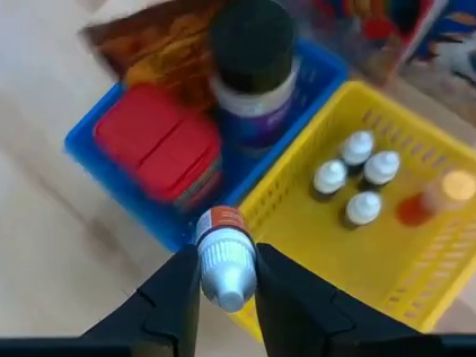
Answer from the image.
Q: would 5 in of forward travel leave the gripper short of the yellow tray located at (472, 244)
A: no
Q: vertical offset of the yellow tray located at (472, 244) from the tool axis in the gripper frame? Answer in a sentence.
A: The TCP, moving up or down in gripper coordinates to center on the yellow tray located at (472, 244), needs to go 1.3 in down.
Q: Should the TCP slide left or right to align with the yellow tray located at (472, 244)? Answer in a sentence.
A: The yellow tray located at (472, 244) is positioned to the gripper's right.
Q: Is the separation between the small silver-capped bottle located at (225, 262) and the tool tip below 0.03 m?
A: yes
